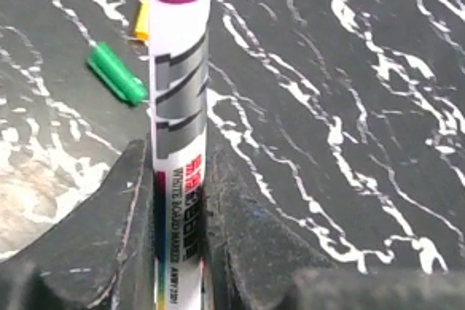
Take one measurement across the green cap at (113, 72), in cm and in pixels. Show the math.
Real span: about 4.1 cm
Edge pixels: (92, 50), (141, 101)
Apparent span = sqrt((141 - 92)^2 + (101 - 50)^2) = 71 px
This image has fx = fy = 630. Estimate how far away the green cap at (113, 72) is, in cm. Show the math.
Distance from the camera = focal length * real span / apparent span = 630 * 4.1 / 71 = 36.4 cm
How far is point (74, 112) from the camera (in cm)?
35.4
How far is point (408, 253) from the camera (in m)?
0.412
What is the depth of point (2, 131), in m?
0.332
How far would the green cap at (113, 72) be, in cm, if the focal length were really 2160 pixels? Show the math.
Distance from the camera = focal length * real span / apparent span = 2160 * 4.1 / 71 = 124.7 cm
